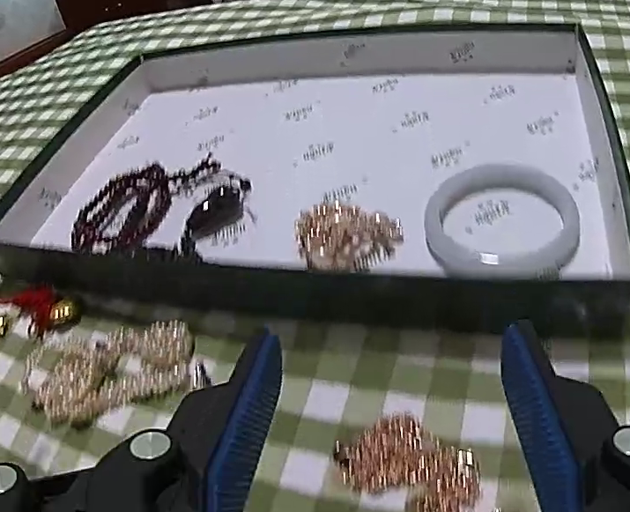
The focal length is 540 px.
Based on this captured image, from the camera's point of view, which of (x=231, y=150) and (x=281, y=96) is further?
(x=281, y=96)

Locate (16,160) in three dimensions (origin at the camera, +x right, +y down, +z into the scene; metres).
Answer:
(-0.256, -0.073, 0.402)

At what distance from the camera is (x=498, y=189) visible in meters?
0.250

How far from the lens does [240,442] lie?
3.55 inches

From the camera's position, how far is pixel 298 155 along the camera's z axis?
0.306m

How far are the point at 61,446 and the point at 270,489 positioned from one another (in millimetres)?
98

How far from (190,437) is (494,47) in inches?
12.30

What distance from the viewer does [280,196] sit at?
284mm

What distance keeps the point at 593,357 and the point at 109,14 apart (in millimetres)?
2319

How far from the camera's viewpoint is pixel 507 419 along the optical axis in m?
0.173

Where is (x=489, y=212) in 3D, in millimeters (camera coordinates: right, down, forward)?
(81, -20, 241)

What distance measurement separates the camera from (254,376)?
10.5cm

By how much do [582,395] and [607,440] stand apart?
0.015m

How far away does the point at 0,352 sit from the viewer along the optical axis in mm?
252

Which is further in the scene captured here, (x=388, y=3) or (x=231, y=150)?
(x=388, y=3)

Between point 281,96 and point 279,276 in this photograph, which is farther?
point 281,96

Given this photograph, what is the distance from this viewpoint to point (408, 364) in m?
0.199
